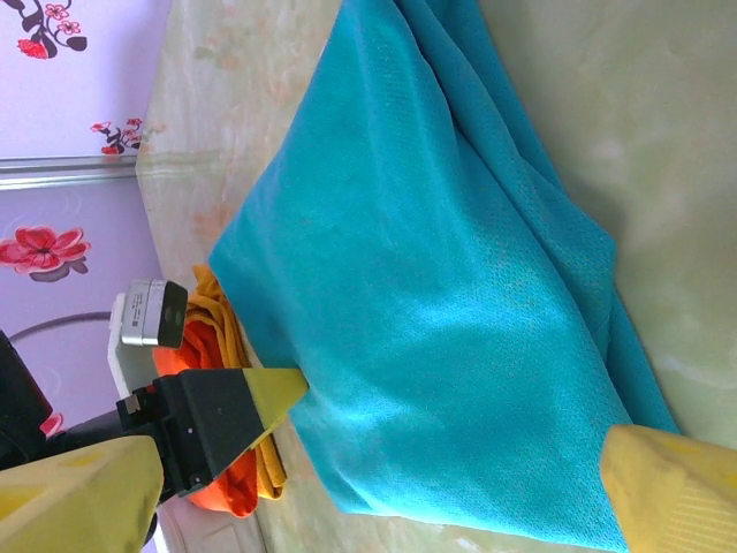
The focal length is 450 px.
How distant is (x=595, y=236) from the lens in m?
0.127

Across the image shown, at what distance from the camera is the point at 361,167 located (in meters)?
0.179

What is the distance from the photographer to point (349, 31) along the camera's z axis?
0.159 metres

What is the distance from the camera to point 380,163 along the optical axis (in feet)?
0.535

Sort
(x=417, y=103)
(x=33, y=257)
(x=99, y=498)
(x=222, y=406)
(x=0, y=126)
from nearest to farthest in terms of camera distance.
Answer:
(x=99, y=498) → (x=417, y=103) → (x=222, y=406) → (x=0, y=126) → (x=33, y=257)

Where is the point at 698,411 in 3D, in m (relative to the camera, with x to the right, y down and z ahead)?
(0.090, 0.037, 0.122)

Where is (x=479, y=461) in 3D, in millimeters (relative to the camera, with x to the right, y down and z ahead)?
(39, 66, 161)

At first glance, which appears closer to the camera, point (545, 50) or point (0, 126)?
point (545, 50)

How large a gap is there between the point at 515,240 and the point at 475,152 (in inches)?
1.23

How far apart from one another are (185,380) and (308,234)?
10.4cm

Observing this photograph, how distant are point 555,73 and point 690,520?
120mm

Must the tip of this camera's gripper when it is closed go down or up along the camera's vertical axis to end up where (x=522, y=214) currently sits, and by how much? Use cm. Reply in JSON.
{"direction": "up", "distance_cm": 5.5}

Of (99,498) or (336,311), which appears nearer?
(99,498)

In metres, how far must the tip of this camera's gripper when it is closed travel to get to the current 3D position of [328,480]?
0.201

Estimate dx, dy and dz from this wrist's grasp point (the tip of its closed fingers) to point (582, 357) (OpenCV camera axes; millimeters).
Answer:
(57, -14, 32)

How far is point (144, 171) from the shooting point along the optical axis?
24.75 inches

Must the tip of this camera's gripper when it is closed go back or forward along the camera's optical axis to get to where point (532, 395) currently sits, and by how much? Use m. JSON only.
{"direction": "forward", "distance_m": 0.048}

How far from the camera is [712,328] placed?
4.57 inches

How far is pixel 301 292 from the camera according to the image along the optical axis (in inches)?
9.28

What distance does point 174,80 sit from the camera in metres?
0.440

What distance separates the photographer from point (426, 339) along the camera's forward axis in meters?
0.172

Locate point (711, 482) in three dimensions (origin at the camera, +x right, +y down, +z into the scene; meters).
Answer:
(0.051, 0.031, 0.066)

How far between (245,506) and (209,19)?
406 mm

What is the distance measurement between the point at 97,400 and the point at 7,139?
0.379 metres

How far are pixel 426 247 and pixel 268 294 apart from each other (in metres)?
0.138

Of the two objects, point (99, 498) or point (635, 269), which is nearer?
point (99, 498)

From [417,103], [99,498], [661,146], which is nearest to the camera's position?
[99,498]
